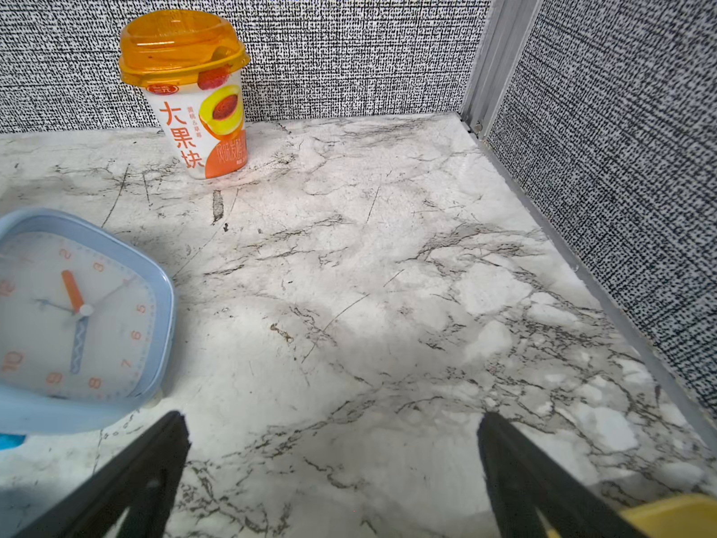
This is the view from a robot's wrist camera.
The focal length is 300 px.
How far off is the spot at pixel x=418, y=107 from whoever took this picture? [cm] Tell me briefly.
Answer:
The spot at pixel x=418, y=107 appears at a camera distance of 40.1 cm.
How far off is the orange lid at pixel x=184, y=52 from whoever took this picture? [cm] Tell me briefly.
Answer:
The orange lid at pixel x=184, y=52 appears at a camera distance of 21.2 cm.
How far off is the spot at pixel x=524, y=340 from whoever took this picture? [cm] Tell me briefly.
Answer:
The spot at pixel x=524, y=340 appears at a camera distance of 21.2 cm.
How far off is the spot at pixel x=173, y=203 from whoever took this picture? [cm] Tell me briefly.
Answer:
The spot at pixel x=173, y=203 appears at a camera distance of 27.0 cm.
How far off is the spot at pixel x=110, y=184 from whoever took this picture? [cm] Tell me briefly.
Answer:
The spot at pixel x=110, y=184 appears at a camera distance of 28.3 cm.
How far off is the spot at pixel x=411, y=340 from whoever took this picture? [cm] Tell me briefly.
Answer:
The spot at pixel x=411, y=340 appears at a camera distance of 20.4 cm.
